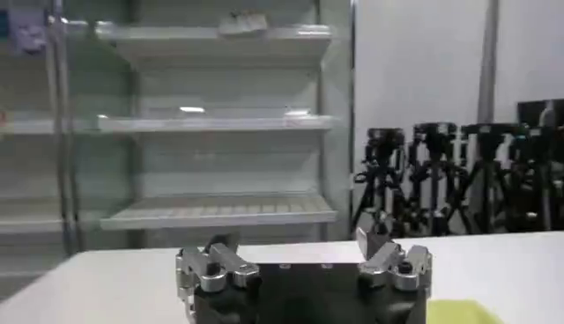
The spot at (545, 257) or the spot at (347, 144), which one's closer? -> the spot at (545, 257)
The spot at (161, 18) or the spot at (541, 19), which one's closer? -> the spot at (161, 18)
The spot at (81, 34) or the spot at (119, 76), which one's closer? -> the spot at (81, 34)
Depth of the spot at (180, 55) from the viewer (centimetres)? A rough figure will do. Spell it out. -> one hundred twenty-eight centimetres
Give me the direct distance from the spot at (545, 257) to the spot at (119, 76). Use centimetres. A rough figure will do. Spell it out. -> one hundred fifty-eight centimetres
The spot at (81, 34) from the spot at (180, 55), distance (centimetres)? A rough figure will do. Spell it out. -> thirty-seven centimetres
